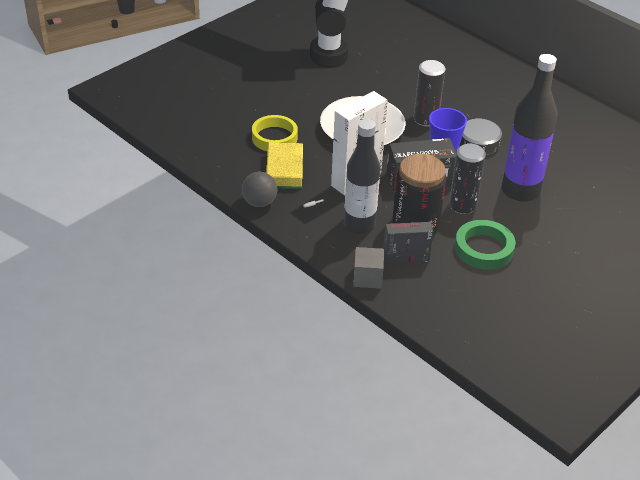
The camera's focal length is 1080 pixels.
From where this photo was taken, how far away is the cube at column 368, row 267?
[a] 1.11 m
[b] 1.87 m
b
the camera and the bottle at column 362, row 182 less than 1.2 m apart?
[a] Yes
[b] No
b
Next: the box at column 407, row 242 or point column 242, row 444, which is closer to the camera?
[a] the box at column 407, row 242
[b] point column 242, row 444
a
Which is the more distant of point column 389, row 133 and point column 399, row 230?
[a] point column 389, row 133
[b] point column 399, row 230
a
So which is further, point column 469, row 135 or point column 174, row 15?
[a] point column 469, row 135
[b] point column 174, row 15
b
